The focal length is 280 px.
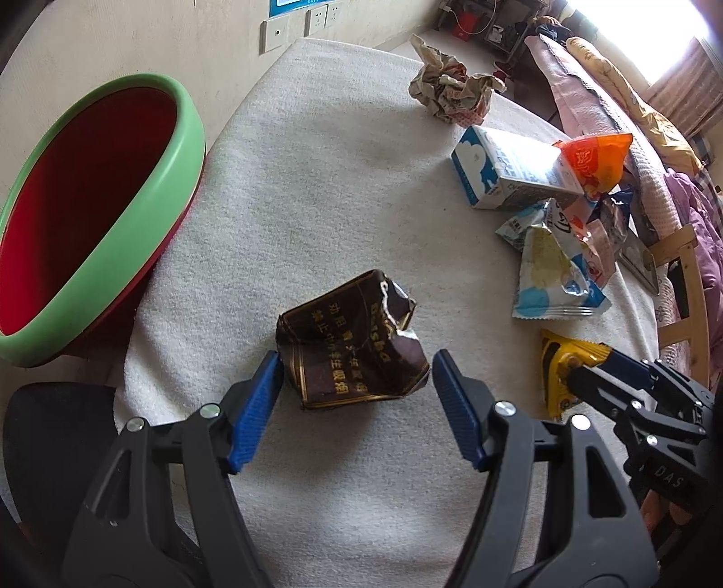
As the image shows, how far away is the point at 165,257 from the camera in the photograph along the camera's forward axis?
0.124 m

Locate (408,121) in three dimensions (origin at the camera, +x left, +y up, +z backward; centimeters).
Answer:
(-4.1, 13.6, -20.2)

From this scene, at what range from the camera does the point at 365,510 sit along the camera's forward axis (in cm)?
10.6

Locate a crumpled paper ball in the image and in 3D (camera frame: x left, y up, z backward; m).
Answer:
(452, 91), at (-0.072, 0.150, -0.170)

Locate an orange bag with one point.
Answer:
(597, 158)

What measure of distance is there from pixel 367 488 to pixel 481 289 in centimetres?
13.2

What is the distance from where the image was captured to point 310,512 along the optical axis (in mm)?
99

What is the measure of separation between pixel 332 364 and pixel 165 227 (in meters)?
0.110

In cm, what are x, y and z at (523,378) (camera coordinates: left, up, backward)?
(-10.5, -6.0, -14.8)

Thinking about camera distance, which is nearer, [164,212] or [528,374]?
[164,212]

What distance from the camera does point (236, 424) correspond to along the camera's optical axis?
0.232ft

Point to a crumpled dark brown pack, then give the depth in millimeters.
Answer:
(353, 344), 109 millimeters

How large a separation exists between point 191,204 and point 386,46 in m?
1.462

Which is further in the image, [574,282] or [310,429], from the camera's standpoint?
[574,282]

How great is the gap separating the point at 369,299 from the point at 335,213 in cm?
7.1

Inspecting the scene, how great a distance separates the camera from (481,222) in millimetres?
180

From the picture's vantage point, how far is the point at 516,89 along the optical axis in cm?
112.9

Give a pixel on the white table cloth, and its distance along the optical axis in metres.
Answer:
(316, 181), 0.161 metres

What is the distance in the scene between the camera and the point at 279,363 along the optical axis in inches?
4.43

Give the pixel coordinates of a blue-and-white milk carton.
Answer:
(506, 172)

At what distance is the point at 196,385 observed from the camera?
0.359ft

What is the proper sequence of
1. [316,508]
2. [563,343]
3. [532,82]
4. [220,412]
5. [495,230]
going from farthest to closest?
[532,82] → [495,230] → [563,343] → [316,508] → [220,412]
